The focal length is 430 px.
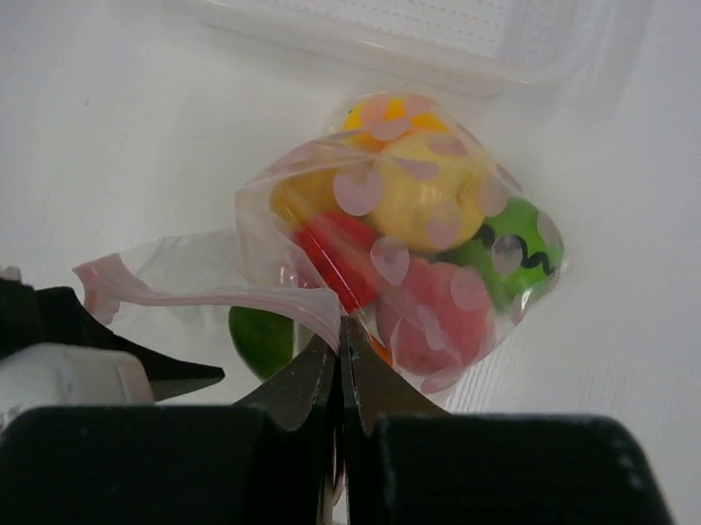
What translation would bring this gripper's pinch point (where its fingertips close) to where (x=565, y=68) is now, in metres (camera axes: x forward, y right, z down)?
(0.112, 0.136, -0.142)

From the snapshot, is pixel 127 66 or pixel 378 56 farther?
pixel 127 66

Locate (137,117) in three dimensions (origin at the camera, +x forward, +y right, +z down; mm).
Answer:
(375, -188, -131)

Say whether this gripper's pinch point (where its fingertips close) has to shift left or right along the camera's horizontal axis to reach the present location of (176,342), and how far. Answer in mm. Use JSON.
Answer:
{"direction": "left", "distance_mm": 142}

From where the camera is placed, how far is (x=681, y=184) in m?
0.354

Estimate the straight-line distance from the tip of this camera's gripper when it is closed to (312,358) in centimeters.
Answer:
4.5

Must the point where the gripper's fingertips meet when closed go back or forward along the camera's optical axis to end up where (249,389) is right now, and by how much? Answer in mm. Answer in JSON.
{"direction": "forward", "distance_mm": 205}

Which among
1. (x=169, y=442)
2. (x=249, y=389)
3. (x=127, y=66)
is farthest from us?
(x=127, y=66)

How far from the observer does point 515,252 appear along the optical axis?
314 millimetres

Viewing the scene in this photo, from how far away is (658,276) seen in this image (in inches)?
13.74

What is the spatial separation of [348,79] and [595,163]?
0.221m

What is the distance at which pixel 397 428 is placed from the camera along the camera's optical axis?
34mm

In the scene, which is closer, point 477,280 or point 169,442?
point 169,442

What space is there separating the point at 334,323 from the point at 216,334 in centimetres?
25.4

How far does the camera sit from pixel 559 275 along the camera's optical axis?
34.4 centimetres

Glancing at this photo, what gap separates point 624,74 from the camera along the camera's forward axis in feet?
1.188

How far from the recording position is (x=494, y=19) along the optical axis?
0.366m

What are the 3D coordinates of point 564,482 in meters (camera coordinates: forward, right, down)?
(0.031, 0.016, 0.016)

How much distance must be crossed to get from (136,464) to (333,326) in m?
0.099

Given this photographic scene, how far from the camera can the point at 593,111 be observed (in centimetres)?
36.1

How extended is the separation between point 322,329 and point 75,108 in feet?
1.251

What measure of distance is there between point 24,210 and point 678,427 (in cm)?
58.0

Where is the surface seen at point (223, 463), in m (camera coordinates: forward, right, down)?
(0.031, -0.009, 0.014)

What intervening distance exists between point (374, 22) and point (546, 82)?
17.8 centimetres

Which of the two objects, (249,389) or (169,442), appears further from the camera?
(249,389)

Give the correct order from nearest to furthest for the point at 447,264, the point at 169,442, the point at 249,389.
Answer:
the point at 169,442 → the point at 447,264 → the point at 249,389

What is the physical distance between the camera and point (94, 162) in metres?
0.374
